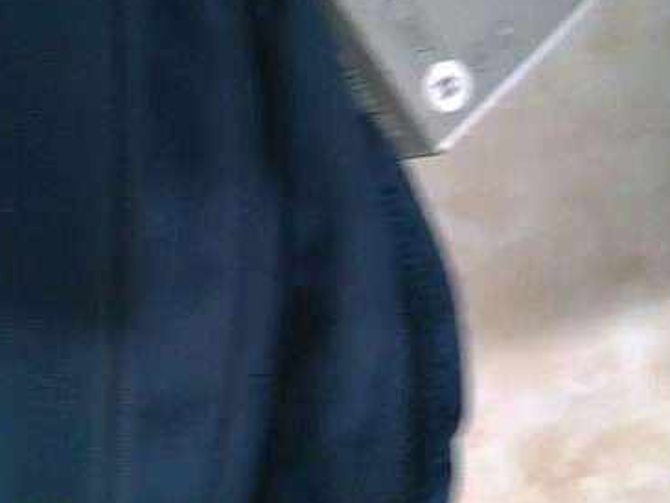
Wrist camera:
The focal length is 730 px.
depth reading for the surface at x=580, y=450:
29.3 centimetres.
depth of the surface at x=431, y=120:
21.0 centimetres.
measured depth of the surface at x=582, y=264:
28.8 centimetres.
the surface at x=473, y=192 z-depth:
26.2 centimetres.
estimated depth of the surface at x=547, y=349:
28.2 centimetres.
Distance (the surface at x=431, y=120, the surface at x=488, y=234):
6.9 centimetres.
the surface at x=488, y=234 camera range:
26.6 centimetres.
